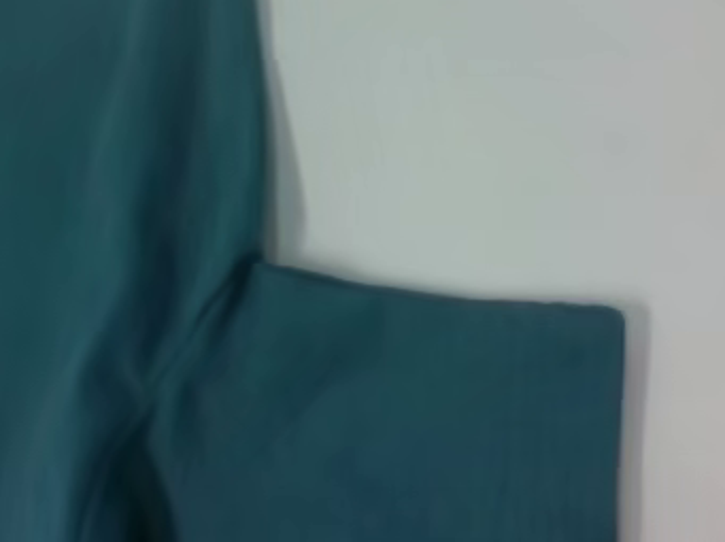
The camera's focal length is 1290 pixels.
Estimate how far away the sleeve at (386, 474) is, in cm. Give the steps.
True span ≈ 9.3 cm
Edges: (151, 466), (616, 483)
Span in pixels = √((616 - 151)² + (483 - 466)²) = 465 px
Depth = focal length × true span / span in pixels = 1290 × 9.3 / 465 = 25.8 cm
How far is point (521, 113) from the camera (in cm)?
27.2
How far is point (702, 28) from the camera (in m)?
0.261
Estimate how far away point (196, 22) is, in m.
0.326
